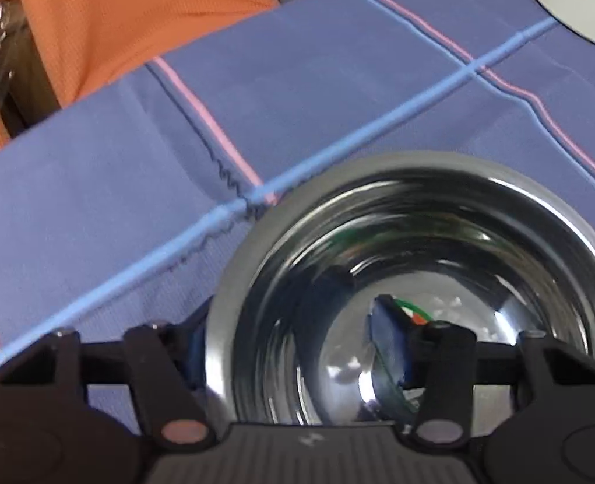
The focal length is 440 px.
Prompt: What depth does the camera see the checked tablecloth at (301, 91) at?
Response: 0.222 m

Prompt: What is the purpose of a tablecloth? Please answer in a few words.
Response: Covering and protecting a table

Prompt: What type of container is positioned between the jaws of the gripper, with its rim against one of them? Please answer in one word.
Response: Bowl

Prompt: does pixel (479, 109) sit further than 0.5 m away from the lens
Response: nope

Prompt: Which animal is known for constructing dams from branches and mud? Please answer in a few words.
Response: The beaver

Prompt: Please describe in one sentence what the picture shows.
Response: A black robotic gripper is positioned at a shiny metal bowl on a blue cloth with light blue and pink lines, with an orange item in the upper left corner.

